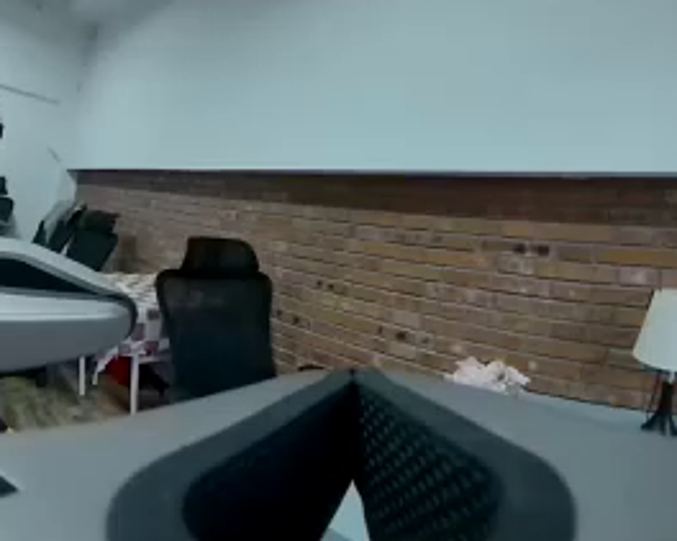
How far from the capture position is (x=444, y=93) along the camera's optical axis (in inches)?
43.70

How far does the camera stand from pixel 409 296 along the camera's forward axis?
1.363 m

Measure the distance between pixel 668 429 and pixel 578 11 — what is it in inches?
45.19

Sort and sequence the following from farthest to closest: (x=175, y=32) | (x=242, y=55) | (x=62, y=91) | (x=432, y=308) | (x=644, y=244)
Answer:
(x=62, y=91)
(x=175, y=32)
(x=242, y=55)
(x=432, y=308)
(x=644, y=244)

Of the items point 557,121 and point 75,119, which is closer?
point 557,121

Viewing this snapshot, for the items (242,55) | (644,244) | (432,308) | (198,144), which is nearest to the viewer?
(644,244)

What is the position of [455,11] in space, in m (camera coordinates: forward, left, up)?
(1.058, -0.394, 0.850)

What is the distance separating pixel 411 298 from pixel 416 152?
1.661 feet

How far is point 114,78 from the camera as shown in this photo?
290.8cm

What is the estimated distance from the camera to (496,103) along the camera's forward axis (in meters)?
1.007

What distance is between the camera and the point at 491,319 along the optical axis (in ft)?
3.884

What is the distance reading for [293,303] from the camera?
1.712 m

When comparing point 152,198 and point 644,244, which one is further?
point 152,198

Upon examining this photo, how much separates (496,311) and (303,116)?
1.042 meters

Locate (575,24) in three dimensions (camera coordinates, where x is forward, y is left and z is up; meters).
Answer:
(0.832, -0.687, 0.668)

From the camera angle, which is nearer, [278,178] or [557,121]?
[557,121]

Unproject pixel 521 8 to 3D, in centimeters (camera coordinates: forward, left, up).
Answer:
(92.1, -56.9, 77.5)

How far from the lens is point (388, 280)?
1412mm

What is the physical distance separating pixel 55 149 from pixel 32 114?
1.503ft

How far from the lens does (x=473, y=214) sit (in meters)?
1.202

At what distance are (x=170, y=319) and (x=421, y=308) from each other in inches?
36.30

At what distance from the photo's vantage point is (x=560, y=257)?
1.041 meters

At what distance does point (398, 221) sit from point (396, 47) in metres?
0.641
